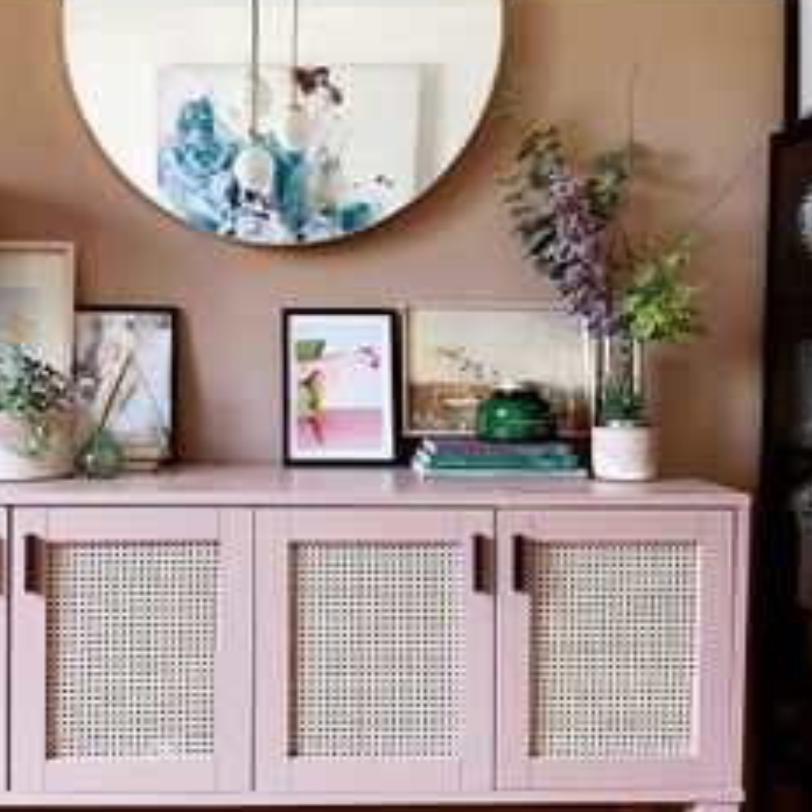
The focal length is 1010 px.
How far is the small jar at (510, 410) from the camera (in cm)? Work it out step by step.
Edges: (475, 420), (554, 420)
Actual size ≈ 15.3 cm
Apparent size = 554 - 475 = 79 px
Distance = focal length * actual size / apparent size = 1010 * 15.3 / 79 = 195.6 cm
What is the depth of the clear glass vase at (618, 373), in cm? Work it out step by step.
Edges: (619, 331), (619, 422)
Actual size ≈ 17.5 cm
Apparent size = 422 - 331 = 91 px
Distance = focal length * actual size / apparent size = 1010 * 17.5 / 91 = 194.2 cm
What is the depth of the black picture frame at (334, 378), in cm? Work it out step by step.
Edges: (341, 309), (341, 465)
Actual size ≈ 31.8 cm
Apparent size = 465 - 309 = 156 px
Distance = focal length * actual size / apparent size = 1010 * 31.8 / 156 = 205.9 cm
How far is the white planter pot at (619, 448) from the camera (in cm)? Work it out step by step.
Edges: (590, 452), (656, 452)
Actual size ≈ 12.3 cm
Apparent size = 656 - 590 = 66 px
Distance = focal length * actual size / apparent size = 1010 * 12.3 / 66 = 188.2 cm
